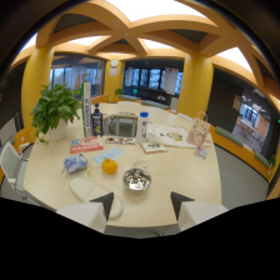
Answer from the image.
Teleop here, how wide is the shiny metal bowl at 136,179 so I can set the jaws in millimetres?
107
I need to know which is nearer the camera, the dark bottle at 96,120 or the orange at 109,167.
orange
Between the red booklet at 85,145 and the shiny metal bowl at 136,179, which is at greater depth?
red booklet
